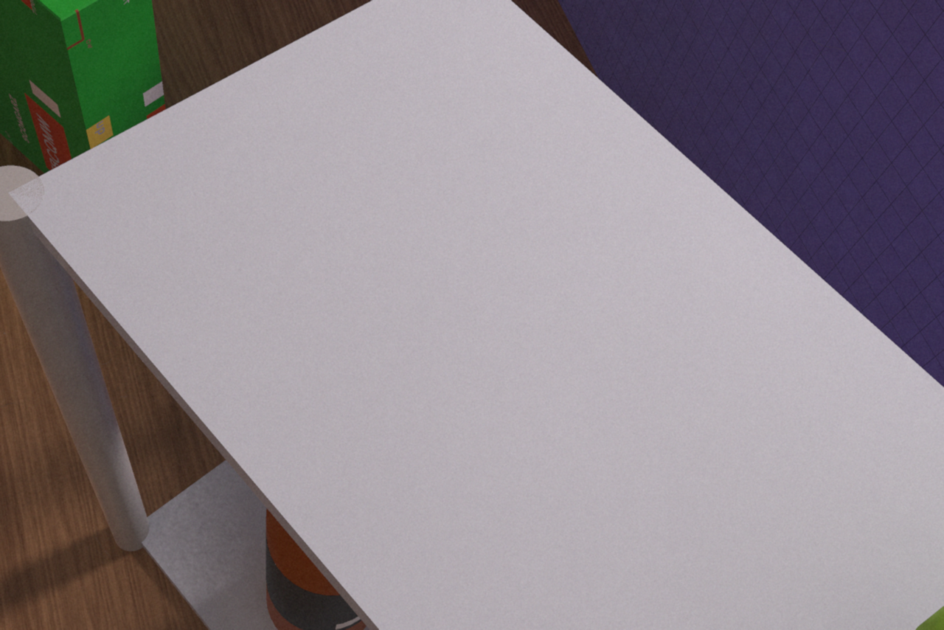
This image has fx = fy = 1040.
Operator: Depth comparison between the surface at column 712, row 316 and the surface at column 91, row 316: which is farther?
Robot: the surface at column 91, row 316
Operator: Depth comparison between the surface at column 251, row 497 and the surface at column 155, row 205: which is farther?
Robot: the surface at column 251, row 497
Operator: Camera-to-surface at column 195, row 535 range? I need it in inches.
Robot: 22.4 in
Operator: The surface at column 251, row 497 and the surface at column 155, row 205: distance? I need it in inches.
Robot: 12.4 in
Operator: Compute the depth of the surface at column 453, row 248 in camera coordinates. I need it in inches.
Robot: 12.3 in
Operator: If I drew a straight line from the surface at column 453, row 248 to the surface at column 807, row 40, how long would it be? I need it in inches.
Robot: 13.5 in
Operator: what depth is the surface at column 807, row 40 at
I need it in inches.
Robot: 22.3 in
